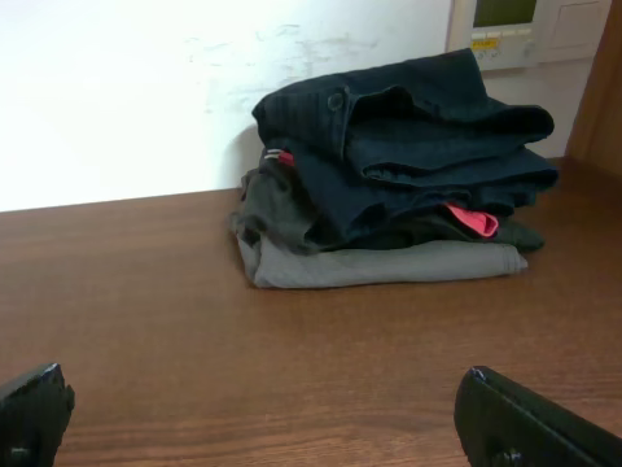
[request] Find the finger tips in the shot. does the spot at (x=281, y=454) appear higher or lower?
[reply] Lower
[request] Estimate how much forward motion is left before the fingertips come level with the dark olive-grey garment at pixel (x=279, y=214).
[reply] 30.4 cm
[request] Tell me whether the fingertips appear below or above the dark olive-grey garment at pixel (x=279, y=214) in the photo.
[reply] Below
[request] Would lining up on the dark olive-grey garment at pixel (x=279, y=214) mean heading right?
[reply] Yes
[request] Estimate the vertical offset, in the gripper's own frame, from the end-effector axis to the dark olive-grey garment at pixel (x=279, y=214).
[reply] Down: 8.2 cm
